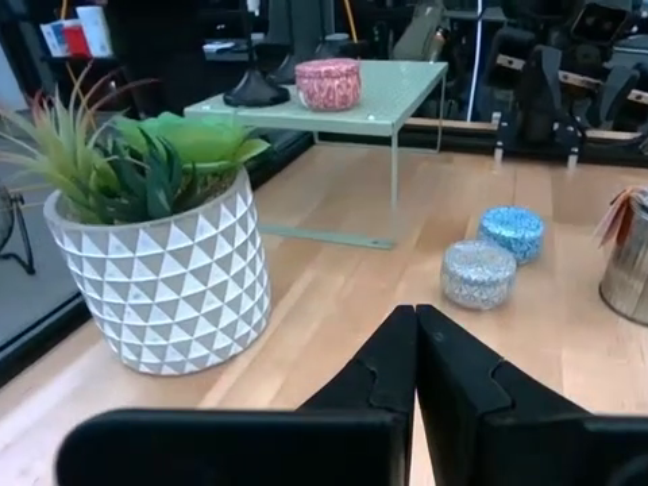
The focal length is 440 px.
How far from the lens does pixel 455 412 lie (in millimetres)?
67

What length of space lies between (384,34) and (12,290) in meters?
2.70

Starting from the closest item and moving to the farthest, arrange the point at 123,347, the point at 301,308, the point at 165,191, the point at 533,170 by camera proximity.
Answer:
the point at 165,191, the point at 123,347, the point at 301,308, the point at 533,170

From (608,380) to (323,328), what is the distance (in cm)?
20.9

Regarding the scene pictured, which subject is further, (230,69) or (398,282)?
(230,69)

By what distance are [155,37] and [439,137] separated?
7.612 feet

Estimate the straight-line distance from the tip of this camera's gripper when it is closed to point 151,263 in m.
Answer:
0.21

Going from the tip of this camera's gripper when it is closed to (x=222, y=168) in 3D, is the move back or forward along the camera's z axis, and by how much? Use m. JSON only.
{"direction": "forward", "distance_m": 0.174}

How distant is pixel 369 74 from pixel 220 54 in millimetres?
1829

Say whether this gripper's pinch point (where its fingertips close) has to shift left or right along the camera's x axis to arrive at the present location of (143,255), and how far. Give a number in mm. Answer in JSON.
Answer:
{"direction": "left", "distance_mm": 127}

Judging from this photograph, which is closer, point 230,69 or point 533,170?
point 533,170

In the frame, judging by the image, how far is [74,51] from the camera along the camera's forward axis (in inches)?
94.43

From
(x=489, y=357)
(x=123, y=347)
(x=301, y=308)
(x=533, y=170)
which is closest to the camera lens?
(x=489, y=357)

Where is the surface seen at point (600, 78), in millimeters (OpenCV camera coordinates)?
(295, -176, 436)

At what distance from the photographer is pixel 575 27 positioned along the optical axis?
435 mm

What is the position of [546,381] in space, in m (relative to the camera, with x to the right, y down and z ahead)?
(0.152, 0.095, 0.282)

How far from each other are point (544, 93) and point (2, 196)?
2.24m

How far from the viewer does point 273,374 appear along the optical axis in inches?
12.37

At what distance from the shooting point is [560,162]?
60.9 cm

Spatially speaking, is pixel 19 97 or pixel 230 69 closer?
pixel 230 69

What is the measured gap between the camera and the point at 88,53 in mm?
2374

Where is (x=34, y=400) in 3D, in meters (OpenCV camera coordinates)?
(-0.196, 0.107, 0.317)

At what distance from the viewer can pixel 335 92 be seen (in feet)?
1.32

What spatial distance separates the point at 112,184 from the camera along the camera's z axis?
0.909ft

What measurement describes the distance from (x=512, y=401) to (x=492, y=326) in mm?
300

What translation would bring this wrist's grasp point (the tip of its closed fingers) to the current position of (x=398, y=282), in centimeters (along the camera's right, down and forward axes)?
(4.7, 1.6, 28.7)

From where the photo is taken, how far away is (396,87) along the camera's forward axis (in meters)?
0.49
